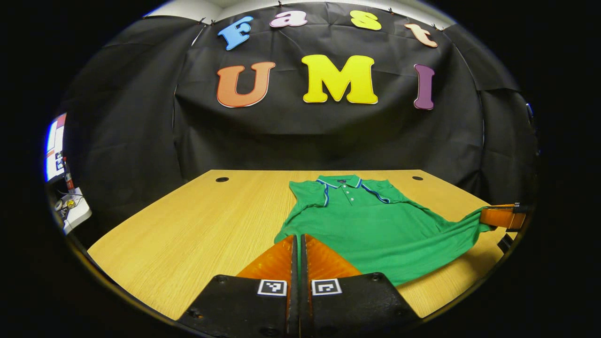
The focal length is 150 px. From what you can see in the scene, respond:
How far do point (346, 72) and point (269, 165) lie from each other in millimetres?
577

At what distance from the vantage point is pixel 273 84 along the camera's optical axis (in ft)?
1.780

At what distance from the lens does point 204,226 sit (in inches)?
10.16

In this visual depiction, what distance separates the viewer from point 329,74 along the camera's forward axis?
19.23 inches

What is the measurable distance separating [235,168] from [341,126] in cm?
52.6

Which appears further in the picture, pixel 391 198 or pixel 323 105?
pixel 323 105

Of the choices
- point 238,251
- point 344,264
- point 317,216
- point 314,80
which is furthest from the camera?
point 314,80

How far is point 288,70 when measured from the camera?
1.701 ft

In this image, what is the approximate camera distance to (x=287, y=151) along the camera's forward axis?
624 mm

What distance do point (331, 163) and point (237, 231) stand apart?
471 mm

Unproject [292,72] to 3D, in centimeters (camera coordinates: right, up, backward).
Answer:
(-3.1, 47.9, -52.2)

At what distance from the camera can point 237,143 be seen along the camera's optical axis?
0.643 meters

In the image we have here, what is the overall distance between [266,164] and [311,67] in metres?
0.521

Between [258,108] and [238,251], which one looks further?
[258,108]

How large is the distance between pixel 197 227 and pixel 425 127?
96.8cm

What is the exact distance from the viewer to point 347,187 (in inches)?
16.86

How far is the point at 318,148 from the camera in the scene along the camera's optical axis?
23.68 inches

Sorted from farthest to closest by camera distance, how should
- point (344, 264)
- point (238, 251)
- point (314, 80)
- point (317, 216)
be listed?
1. point (314, 80)
2. point (317, 216)
3. point (238, 251)
4. point (344, 264)

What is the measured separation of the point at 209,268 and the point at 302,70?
767 millimetres

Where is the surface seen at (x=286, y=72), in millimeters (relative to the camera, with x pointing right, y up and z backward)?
(-58, 488, -522)

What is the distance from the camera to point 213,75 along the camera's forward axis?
0.528 metres

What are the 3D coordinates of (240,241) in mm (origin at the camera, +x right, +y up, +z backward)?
(-108, -148, -233)

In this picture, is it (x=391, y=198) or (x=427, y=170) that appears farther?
(x=427, y=170)
